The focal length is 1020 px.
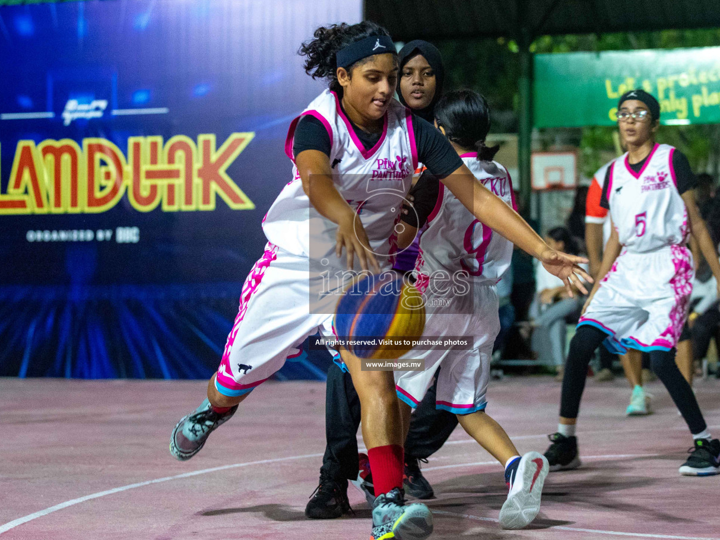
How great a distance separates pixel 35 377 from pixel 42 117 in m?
2.91

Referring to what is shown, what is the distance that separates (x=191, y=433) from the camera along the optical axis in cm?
454

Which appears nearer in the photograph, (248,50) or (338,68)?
(338,68)

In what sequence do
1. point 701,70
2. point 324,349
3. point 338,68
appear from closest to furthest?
point 338,68 < point 324,349 < point 701,70

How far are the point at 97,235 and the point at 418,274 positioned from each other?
7599 millimetres

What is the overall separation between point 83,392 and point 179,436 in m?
6.02

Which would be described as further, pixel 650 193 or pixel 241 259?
pixel 241 259

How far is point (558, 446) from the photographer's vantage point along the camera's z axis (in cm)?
569

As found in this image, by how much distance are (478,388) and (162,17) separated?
799 centimetres

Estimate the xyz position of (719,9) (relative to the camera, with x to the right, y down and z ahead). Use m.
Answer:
(4.81, -3.50, 13.59)

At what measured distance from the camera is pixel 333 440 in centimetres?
473

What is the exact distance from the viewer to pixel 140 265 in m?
11.4

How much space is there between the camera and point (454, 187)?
157 inches

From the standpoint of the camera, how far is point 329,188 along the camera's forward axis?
3674mm

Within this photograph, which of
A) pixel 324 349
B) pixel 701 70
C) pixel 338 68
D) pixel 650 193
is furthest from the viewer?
pixel 701 70

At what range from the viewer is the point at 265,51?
1101 centimetres

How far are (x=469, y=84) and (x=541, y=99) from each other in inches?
454

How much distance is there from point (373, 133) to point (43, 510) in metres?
2.36

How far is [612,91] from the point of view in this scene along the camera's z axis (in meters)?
13.1

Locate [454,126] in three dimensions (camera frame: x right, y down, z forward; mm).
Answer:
(448, -676, 4822)

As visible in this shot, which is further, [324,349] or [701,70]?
[701,70]

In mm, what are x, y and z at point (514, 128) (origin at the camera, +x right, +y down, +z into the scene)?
(3900, -3578, 25792)

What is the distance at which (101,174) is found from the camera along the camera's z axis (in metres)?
11.4
